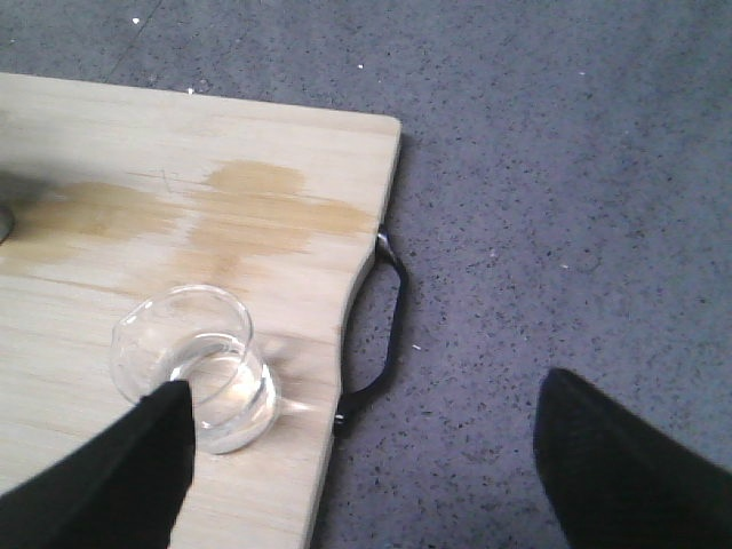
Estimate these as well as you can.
The surface at (x=643, y=511) lies at roughly 7.4 cm from the camera.
The photo places the surface at (x=129, y=302) at a depth of 27.3 cm.
The distance from the camera to the surface at (x=154, y=97) is 35.8 cm.
Of the surface at (x=296, y=518) and the surface at (x=507, y=432), the camera is farther from the surface at (x=507, y=432).
The Euclidean distance from the surface at (x=296, y=518) to the surface at (x=154, y=97) measures 27.0 cm.
